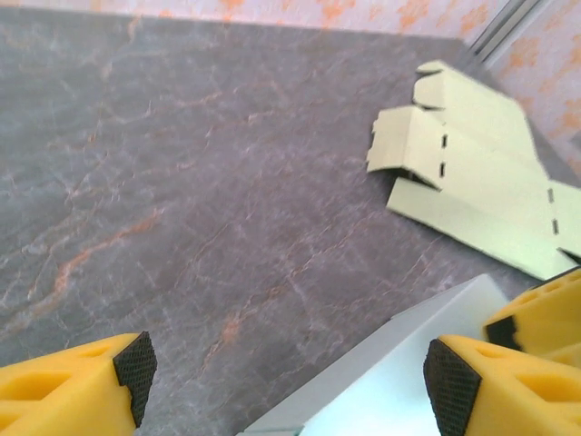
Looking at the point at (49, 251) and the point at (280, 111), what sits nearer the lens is the point at (49, 251).
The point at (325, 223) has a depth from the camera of 32.2cm.
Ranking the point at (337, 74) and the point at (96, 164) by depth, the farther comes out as the point at (337, 74).
